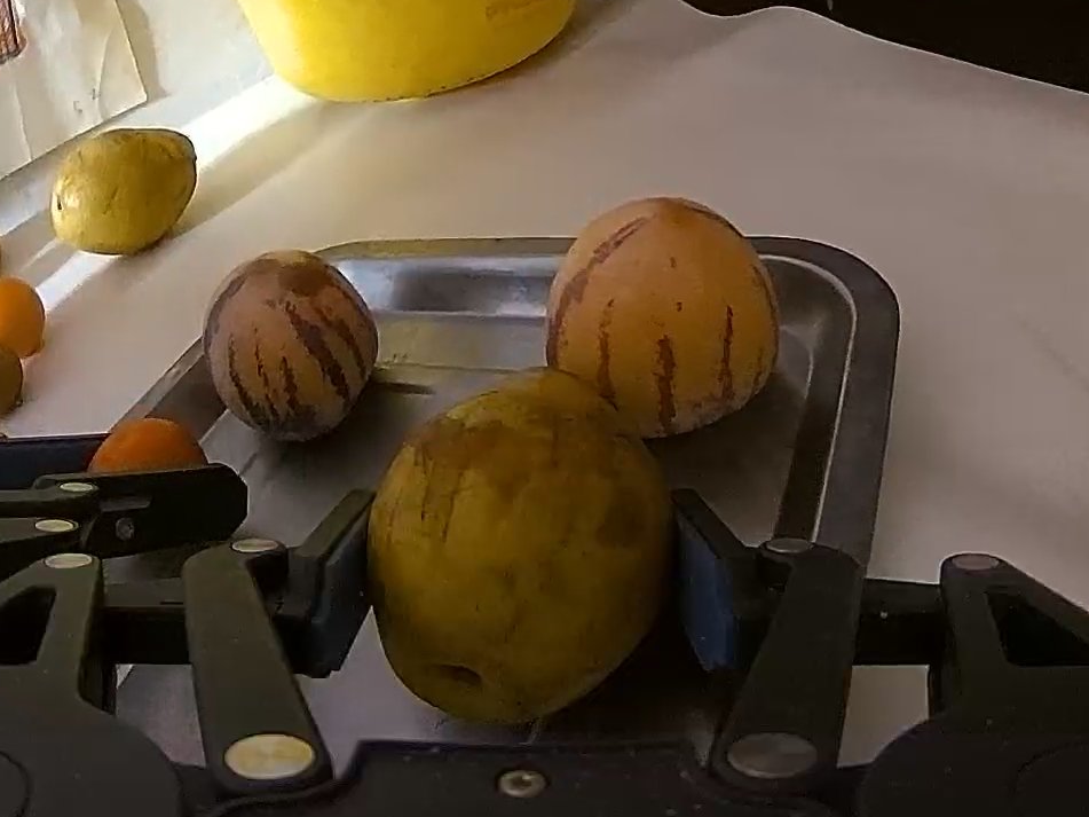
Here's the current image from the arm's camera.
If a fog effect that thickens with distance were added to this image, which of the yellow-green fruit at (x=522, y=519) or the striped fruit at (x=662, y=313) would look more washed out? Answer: the striped fruit
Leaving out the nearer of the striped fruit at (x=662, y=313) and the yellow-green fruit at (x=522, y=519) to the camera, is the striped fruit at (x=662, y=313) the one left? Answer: yes
